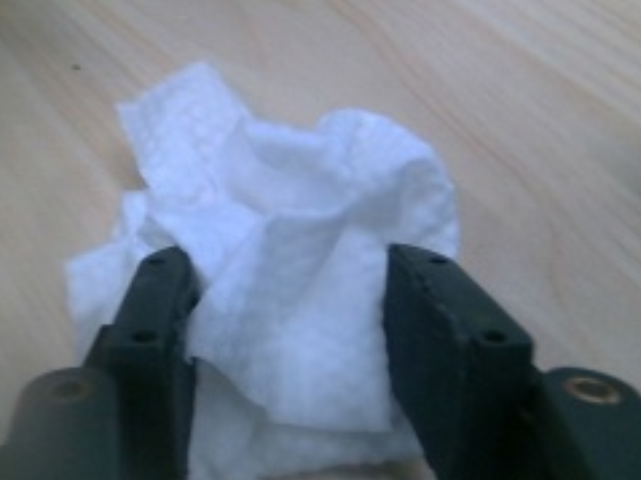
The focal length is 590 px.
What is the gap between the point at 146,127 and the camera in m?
0.124

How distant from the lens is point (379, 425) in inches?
3.50

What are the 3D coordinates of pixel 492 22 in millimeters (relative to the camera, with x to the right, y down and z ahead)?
(44, -57, 162)

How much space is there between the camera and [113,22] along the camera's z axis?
15.7 cm

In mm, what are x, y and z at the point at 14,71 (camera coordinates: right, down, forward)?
(-82, -46, 148)

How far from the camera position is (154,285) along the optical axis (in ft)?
0.268

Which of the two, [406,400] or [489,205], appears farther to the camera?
[489,205]

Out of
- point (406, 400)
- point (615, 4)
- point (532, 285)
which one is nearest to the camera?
point (406, 400)

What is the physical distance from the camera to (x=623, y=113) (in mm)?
148

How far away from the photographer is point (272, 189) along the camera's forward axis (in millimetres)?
104

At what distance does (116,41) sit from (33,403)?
0.399ft

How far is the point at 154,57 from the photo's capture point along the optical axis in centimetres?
15.2

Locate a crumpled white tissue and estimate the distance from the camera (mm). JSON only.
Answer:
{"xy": [277, 288], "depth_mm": 90}

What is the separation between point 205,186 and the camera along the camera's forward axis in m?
0.111

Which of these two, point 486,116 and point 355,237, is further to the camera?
point 486,116

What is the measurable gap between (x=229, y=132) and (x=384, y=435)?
0.213 ft

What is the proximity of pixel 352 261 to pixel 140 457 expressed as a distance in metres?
0.046
